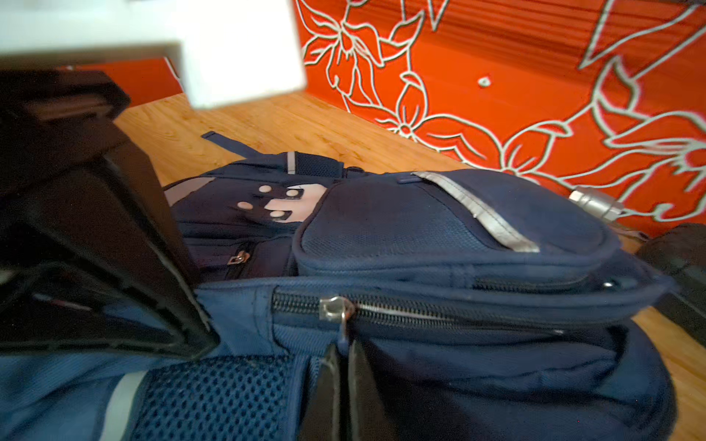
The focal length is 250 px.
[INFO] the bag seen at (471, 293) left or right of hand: right
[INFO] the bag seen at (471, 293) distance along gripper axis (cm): 1
